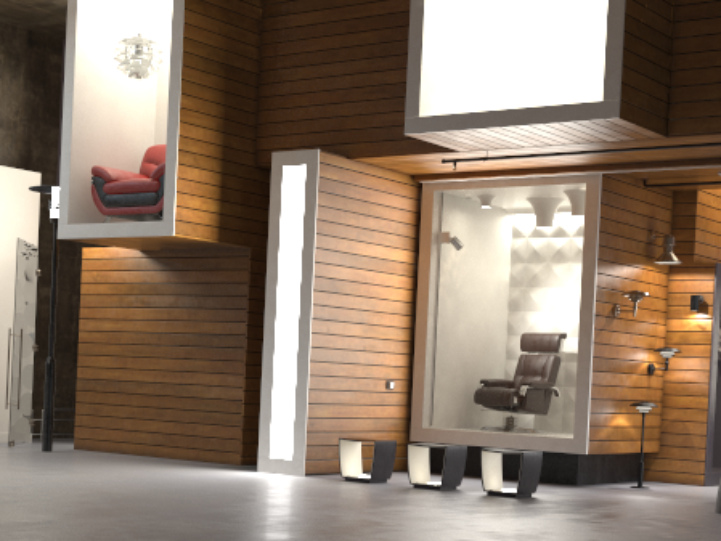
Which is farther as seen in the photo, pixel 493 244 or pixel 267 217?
pixel 493 244

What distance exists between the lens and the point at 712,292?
1483 cm

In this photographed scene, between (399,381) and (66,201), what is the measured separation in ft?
12.6

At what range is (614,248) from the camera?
14017 millimetres

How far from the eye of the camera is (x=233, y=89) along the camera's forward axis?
1435cm

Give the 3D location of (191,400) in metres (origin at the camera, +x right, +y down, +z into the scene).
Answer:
(-1.77, 1.36, 14.82)

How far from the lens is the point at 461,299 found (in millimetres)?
15279

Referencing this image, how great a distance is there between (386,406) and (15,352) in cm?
428

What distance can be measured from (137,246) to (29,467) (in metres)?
3.14

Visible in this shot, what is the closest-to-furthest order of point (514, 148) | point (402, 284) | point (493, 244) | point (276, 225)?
point (514, 148) < point (276, 225) < point (402, 284) < point (493, 244)

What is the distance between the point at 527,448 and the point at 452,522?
452cm

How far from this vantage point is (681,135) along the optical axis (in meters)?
12.0

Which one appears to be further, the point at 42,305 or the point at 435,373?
the point at 42,305

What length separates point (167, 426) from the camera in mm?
14997

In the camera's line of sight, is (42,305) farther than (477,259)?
Yes

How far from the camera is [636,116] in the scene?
11575 mm

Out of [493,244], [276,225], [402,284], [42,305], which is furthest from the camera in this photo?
[42,305]

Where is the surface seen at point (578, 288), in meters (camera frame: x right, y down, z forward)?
(2.38, 0.20, 15.64)

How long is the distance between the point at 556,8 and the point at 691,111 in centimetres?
224

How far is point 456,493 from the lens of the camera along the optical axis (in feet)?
39.6

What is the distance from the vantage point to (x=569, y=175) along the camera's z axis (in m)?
13.9

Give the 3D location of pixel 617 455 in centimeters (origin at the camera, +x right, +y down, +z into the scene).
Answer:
(263, 189, 1452)

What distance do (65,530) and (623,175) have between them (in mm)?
7935
